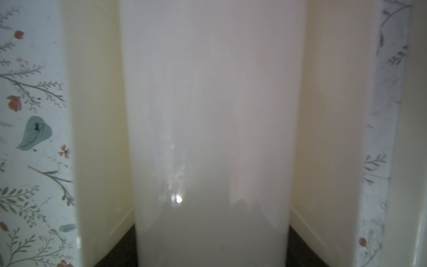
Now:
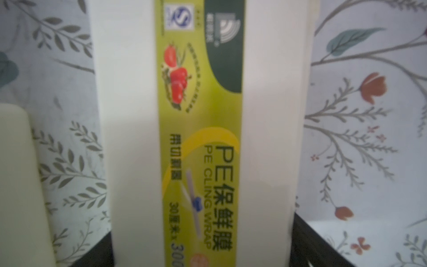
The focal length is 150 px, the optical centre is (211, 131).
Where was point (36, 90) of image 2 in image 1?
out of view
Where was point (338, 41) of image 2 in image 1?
out of view
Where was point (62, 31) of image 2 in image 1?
out of view
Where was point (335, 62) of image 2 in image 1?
out of view
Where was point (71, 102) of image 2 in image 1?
out of view
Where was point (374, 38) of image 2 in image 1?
out of view
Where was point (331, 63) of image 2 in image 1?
out of view
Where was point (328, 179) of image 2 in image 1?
out of view
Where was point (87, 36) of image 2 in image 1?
out of view
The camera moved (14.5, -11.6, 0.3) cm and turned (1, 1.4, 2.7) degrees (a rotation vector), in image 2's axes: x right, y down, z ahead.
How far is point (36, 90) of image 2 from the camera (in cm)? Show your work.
Match in image 1: out of view, so can't triangulate
Depth ≈ 8.9 cm
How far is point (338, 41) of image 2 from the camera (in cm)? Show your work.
Match in image 1: out of view, so can't triangulate
Depth ≈ 8.3 cm
